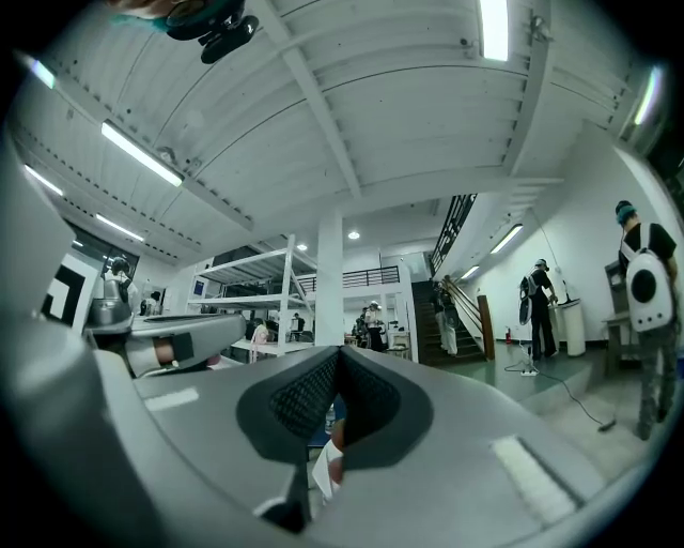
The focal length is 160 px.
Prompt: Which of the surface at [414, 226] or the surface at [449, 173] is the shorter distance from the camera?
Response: surface at [449, 173]

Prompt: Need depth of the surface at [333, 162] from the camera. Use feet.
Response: 5.6

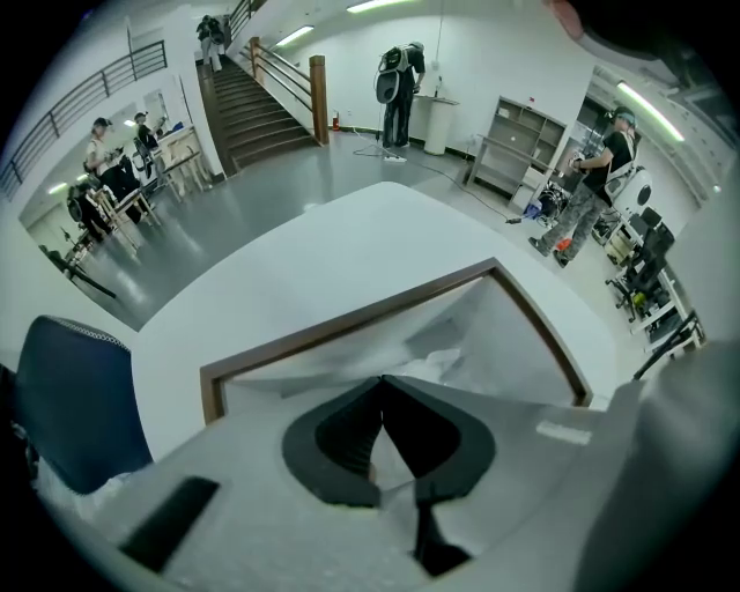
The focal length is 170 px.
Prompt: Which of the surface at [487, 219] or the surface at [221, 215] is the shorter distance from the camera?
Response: surface at [221, 215]

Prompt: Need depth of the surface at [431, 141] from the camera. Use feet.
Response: 6.3

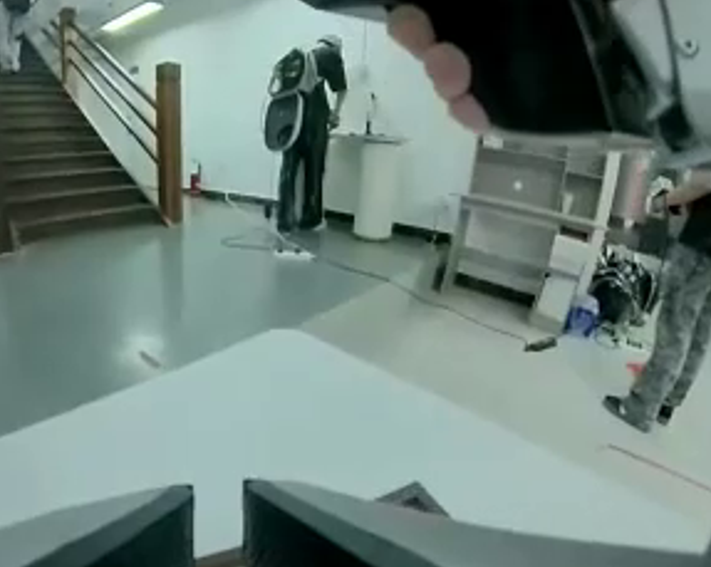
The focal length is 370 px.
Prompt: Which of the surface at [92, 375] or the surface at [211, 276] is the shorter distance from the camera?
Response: surface at [92, 375]

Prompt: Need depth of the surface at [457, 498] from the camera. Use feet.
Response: 1.0

